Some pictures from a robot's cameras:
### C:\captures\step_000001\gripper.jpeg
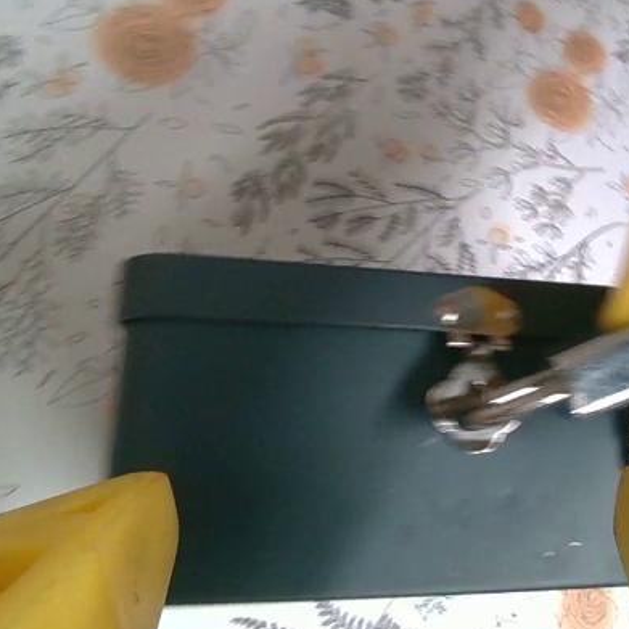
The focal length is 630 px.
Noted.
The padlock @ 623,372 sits 0.13 m from the camera.
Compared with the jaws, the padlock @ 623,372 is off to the right.
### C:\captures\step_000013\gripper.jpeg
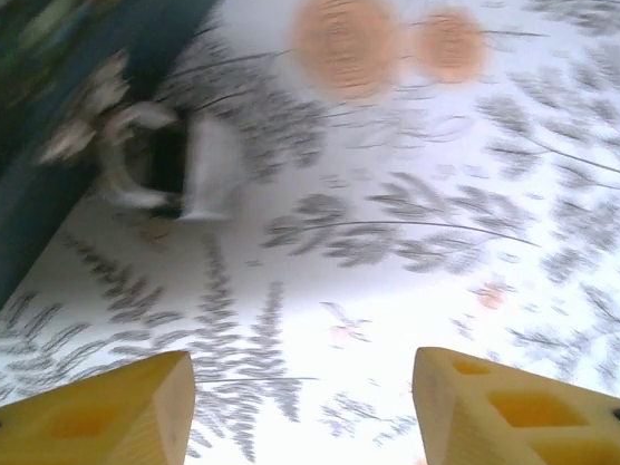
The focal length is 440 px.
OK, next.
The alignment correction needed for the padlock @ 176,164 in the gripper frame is 0.03 m left and 0.03 m up.
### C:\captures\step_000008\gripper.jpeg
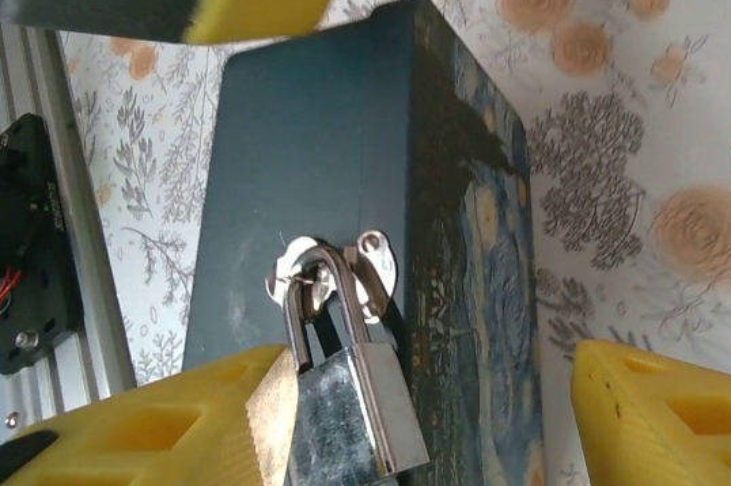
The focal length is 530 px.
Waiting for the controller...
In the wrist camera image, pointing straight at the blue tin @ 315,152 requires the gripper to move up.
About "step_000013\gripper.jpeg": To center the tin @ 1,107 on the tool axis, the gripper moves 0.04 m left and 0.06 m up.
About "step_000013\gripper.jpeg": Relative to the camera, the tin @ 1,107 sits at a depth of 0.06 m.
